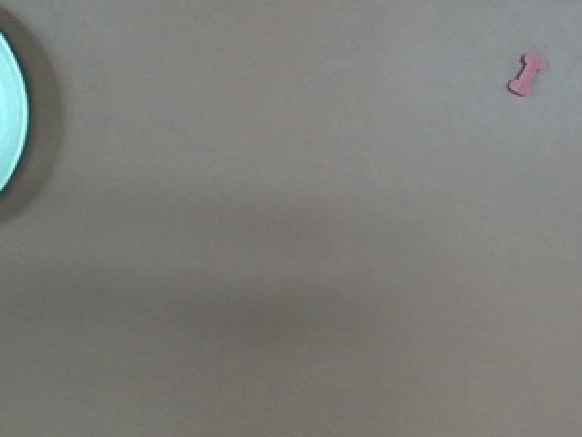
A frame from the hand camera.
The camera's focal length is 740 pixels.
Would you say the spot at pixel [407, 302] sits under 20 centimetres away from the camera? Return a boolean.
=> false
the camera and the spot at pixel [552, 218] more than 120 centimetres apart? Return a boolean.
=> false
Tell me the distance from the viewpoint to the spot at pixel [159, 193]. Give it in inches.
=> 24.6 inches
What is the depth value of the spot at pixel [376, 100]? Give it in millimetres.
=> 584 millimetres
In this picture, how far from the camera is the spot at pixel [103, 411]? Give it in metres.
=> 0.657 metres
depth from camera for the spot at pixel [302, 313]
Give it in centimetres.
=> 61.7 centimetres
